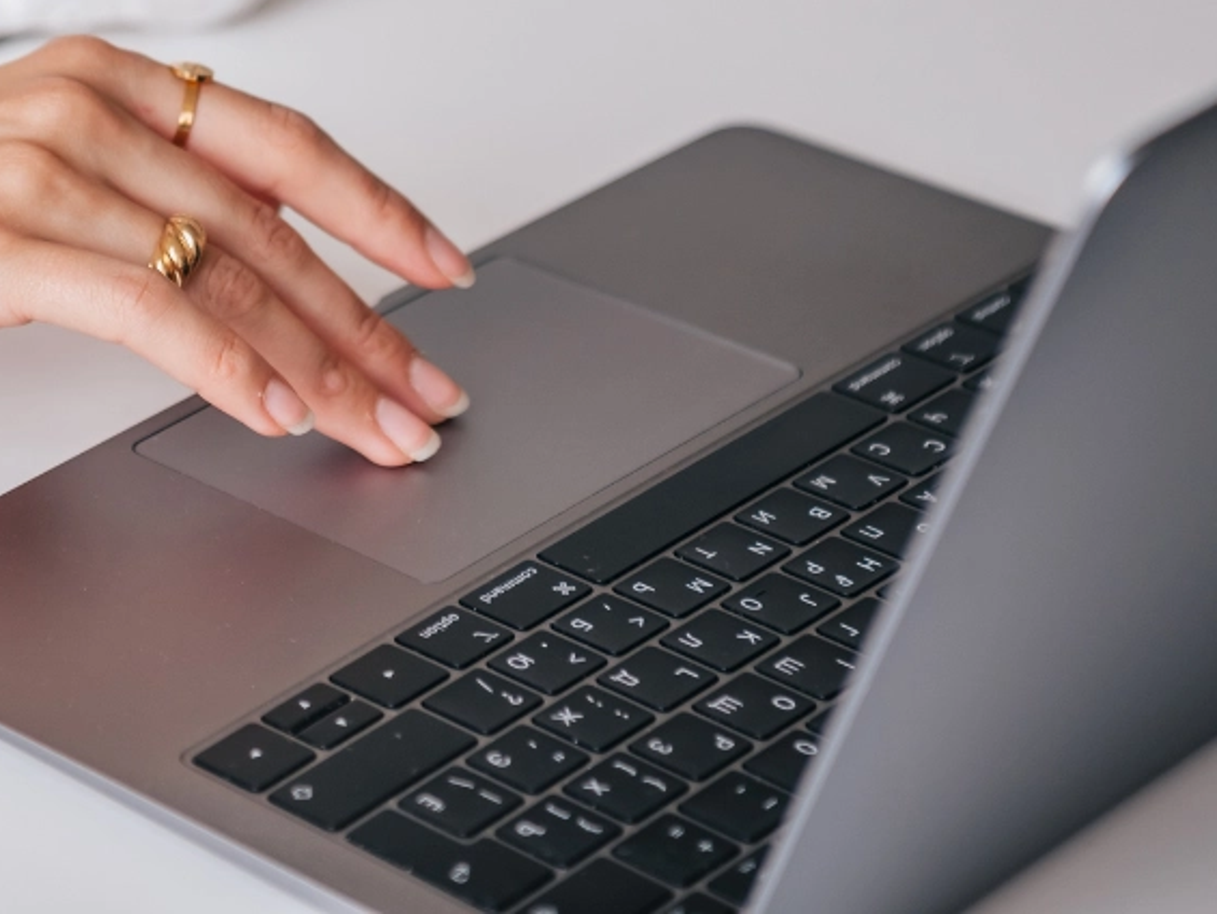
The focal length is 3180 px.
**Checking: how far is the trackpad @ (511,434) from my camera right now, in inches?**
26.7

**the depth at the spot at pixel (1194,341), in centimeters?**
49.0

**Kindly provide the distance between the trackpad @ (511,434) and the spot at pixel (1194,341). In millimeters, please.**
212

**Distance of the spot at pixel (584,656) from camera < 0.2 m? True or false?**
false

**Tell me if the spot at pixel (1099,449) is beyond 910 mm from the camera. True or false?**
false

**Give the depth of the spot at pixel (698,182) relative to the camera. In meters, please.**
0.771

